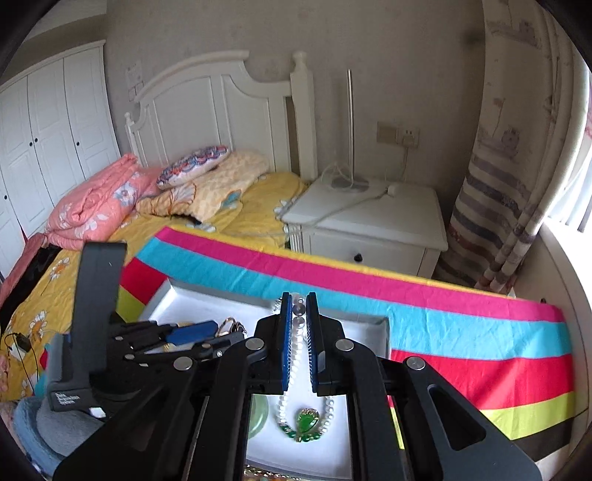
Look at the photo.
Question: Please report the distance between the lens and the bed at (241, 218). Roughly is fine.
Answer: 799 mm

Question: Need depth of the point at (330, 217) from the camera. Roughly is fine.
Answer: 704 mm

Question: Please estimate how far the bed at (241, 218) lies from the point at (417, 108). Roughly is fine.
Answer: 804 mm

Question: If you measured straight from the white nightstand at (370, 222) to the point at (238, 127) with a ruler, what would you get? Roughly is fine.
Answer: 794 mm

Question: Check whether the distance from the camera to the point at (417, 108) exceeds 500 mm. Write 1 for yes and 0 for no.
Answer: 1

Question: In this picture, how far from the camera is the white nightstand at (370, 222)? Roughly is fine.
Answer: 664 mm

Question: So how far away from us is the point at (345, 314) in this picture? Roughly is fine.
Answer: 233 mm

